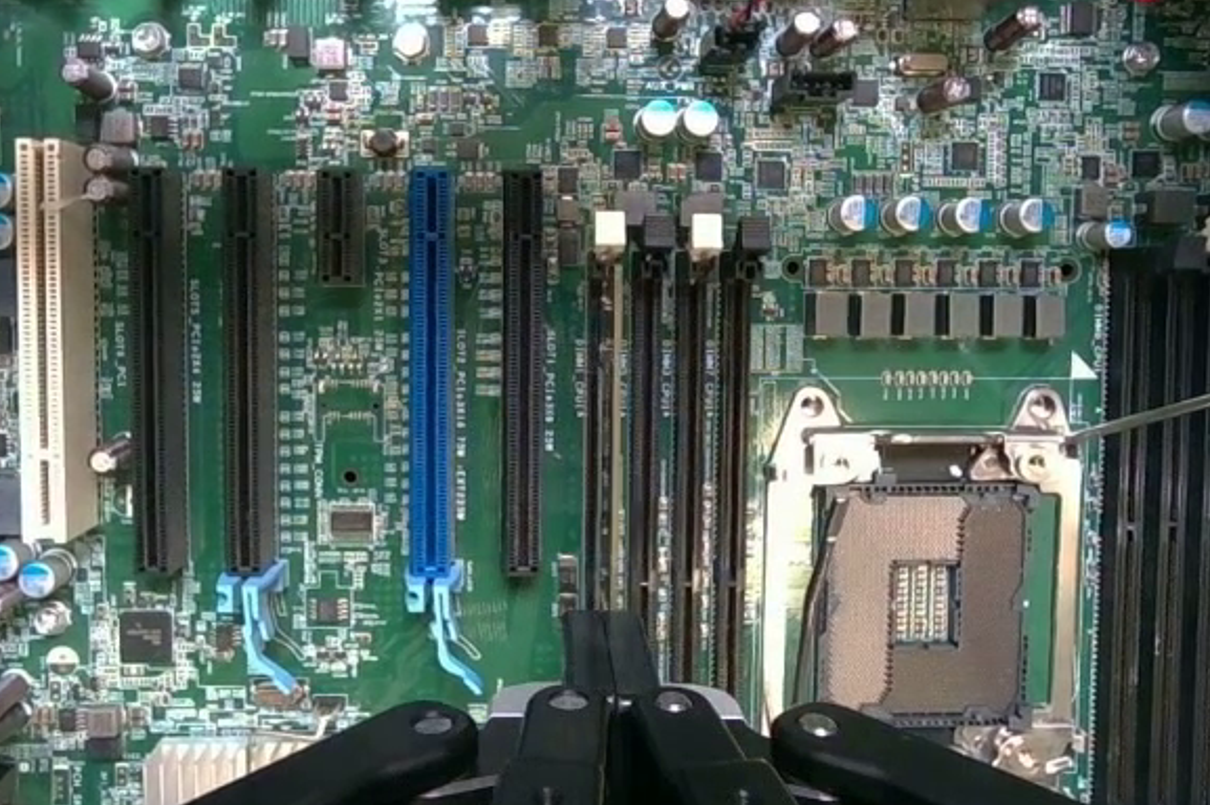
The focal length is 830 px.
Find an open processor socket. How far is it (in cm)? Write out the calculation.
Pixel: (921, 588)
Edge pixels: (766, 582), (1079, 585)
Apparent span = √((1079 − 766)² + (585 − 582)²) = 313 px
Actual span ≈ 7.8 cm
Depth = focal length × actual span / apparent span = 830 × 7.8 / 313 = 20.7 cm
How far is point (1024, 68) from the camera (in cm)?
19.5
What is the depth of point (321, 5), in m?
0.188
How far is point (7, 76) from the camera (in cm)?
18.6
